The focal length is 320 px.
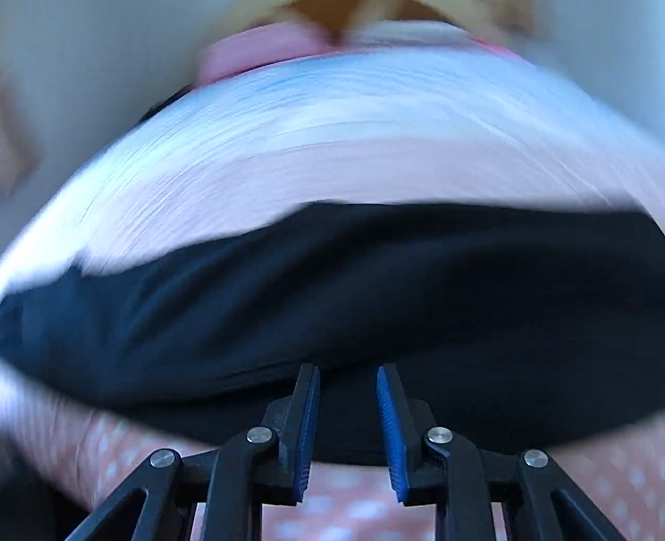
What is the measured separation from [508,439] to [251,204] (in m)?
0.314

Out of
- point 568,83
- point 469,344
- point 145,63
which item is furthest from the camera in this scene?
point 145,63

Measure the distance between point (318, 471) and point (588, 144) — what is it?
0.518 metres

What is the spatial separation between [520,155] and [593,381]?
0.974 ft

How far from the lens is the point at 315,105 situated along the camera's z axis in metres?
0.562

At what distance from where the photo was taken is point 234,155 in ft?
1.492

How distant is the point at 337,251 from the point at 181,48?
6.682 feet

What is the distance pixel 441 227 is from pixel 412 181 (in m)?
0.111

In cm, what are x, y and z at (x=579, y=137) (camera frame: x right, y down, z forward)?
(37.0, -20.8, 34.6)

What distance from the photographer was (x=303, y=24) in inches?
48.67

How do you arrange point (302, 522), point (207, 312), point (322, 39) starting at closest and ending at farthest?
point (302, 522), point (207, 312), point (322, 39)

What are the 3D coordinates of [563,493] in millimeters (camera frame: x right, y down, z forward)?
(51, 49, 43)

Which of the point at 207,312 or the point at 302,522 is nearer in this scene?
the point at 302,522

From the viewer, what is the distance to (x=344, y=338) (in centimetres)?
16.6

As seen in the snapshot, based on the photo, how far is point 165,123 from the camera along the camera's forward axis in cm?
83.6

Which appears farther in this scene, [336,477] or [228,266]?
[228,266]

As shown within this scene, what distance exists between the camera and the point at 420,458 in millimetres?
65

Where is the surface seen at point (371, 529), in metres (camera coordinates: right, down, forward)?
(0.017, 0.122, 0.114)

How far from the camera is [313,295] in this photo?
189 mm

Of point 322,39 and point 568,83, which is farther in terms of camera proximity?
point 322,39

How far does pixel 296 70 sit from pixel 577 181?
0.938 metres

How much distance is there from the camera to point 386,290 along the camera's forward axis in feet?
0.573

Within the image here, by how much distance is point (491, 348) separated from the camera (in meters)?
0.153
